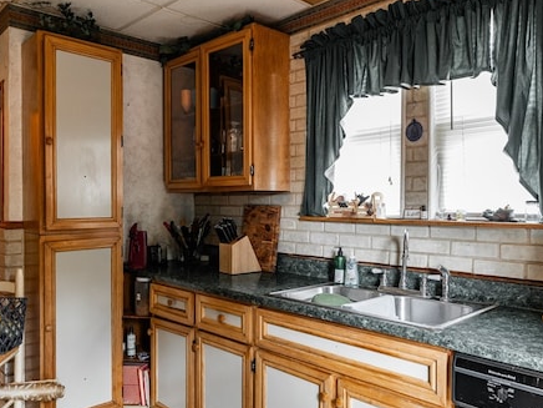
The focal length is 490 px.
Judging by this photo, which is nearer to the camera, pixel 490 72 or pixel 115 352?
pixel 490 72

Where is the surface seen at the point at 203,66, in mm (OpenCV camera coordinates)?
(-441, -892, 3191)

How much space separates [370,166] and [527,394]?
5.06 ft

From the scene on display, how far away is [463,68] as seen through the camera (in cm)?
221

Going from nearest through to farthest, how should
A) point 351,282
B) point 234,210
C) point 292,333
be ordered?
1. point 292,333
2. point 351,282
3. point 234,210

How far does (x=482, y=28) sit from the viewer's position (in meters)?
2.14

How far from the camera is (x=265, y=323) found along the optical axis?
2.29 metres

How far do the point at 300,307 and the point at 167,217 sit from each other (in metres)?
1.90

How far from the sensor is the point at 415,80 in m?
2.38

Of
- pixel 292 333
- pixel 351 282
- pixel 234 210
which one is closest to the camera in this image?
pixel 292 333

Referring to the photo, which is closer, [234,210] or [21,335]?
[21,335]

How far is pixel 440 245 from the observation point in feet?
7.61

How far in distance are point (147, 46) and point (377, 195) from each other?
6.89 ft

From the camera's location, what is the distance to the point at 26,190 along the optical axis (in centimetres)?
294

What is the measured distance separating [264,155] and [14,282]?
1.63m

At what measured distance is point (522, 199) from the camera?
2.13 m

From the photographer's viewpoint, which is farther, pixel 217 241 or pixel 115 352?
pixel 217 241

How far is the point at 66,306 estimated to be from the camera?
285 cm

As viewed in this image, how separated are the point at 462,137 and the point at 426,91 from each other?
31 centimetres

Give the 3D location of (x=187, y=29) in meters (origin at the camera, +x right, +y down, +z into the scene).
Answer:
(-0.57, -1.18, 3.32)

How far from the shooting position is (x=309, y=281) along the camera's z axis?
2.74 m

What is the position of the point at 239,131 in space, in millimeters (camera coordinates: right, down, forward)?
(-194, -442, 2991)

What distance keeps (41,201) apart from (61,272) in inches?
16.8
